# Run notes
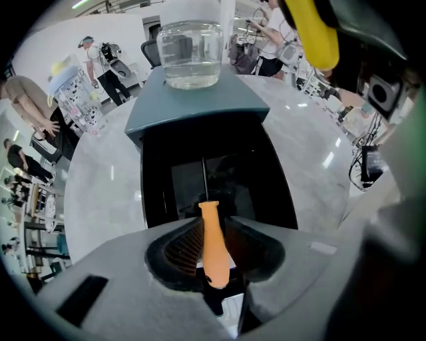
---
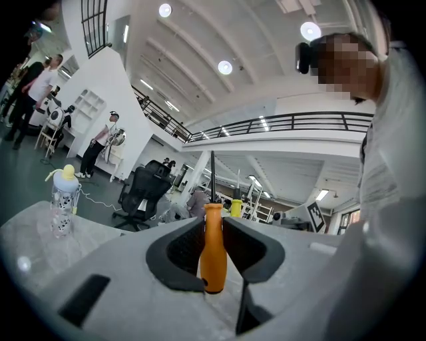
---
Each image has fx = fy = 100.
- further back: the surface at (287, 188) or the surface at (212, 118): The surface at (212, 118).
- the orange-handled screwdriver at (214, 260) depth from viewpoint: 85 mm.
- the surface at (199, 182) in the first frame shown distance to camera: 163 mm.
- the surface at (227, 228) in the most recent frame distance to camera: 95 mm.
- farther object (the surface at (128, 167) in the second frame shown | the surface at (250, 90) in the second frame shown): The surface at (250, 90) in the second frame shown.
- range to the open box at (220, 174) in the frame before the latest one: 171 mm.
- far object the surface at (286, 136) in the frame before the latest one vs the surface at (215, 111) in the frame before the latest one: The surface at (286, 136) in the frame before the latest one.
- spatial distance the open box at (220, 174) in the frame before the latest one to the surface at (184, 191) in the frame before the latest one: 67 mm.
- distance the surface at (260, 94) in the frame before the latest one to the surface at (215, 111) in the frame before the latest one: 363 mm.
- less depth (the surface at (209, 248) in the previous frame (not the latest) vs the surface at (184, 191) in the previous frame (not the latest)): The surface at (209, 248) in the previous frame (not the latest).
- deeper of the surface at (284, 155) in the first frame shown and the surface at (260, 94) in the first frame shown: The surface at (260, 94) in the first frame shown.
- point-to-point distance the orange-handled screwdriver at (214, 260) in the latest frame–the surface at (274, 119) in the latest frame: 3494 mm.
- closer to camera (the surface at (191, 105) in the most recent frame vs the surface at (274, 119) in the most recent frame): The surface at (274, 119) in the most recent frame.
